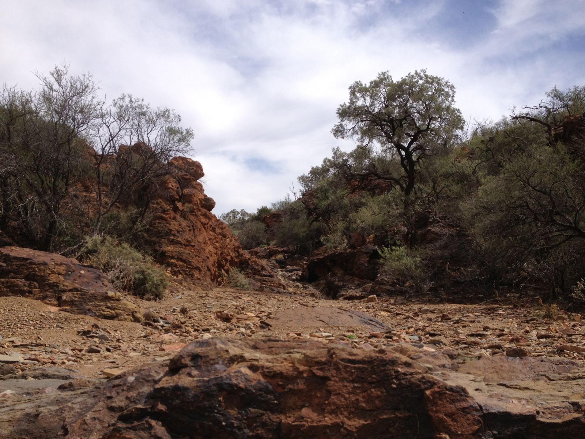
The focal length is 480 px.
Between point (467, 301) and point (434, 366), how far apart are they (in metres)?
8.91

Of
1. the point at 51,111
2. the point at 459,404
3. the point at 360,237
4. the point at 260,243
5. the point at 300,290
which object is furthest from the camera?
the point at 260,243

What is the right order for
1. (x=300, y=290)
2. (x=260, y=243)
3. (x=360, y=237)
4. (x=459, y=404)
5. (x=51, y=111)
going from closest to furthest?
(x=459, y=404), (x=51, y=111), (x=300, y=290), (x=360, y=237), (x=260, y=243)

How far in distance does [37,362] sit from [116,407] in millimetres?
2721

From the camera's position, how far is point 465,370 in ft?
12.2

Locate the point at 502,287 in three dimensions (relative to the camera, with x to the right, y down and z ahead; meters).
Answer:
(5.36, 1.74, 12.16)

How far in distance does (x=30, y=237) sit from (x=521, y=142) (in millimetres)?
17823

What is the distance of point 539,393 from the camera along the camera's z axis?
118 inches

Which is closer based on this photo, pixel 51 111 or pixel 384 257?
pixel 51 111

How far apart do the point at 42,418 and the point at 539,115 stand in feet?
73.5

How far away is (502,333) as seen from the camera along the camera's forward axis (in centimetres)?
636

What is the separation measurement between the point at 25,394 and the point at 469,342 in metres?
4.58

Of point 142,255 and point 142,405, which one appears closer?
point 142,405

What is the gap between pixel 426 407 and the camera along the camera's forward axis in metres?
2.49

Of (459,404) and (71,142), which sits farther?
(71,142)

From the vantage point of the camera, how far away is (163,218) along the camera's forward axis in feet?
43.9

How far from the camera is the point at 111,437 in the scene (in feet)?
7.79

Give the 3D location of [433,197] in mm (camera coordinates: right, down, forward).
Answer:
(5604, -867, 18984)

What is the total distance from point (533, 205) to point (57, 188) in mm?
11490

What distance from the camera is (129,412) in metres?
2.48

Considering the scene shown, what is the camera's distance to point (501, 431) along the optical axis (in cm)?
251

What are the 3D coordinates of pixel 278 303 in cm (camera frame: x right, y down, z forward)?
(-30, 181, 1028)

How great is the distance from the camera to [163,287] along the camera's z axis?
1007 centimetres
